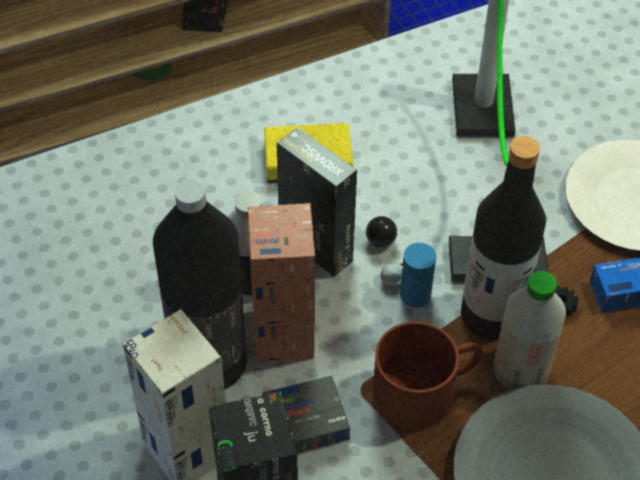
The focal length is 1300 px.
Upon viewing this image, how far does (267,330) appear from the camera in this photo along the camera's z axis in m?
1.47

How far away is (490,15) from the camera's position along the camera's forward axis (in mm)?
1620

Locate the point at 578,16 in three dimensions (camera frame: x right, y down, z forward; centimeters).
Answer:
(37.3, -32.3, 188.0)

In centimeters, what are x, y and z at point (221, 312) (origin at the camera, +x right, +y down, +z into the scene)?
(-10.4, 7.7, 137.6)

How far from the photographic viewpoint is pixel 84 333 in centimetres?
154.3

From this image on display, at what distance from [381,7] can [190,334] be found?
5.335 ft

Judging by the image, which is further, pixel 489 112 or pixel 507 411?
pixel 489 112

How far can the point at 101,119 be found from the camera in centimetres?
271.7

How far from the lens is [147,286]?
5.199ft

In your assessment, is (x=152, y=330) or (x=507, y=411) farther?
(x=507, y=411)

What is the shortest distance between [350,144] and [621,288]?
0.39m

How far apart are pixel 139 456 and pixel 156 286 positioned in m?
0.23

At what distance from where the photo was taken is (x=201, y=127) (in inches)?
68.65

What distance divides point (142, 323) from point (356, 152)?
376 millimetres

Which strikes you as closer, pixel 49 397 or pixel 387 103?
pixel 49 397

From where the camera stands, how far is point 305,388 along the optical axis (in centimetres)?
146.7

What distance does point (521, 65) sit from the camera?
71.59 inches

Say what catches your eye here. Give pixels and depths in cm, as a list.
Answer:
- bulb (391,273): 157.0 cm
- bottle (203,274): 131.1 cm
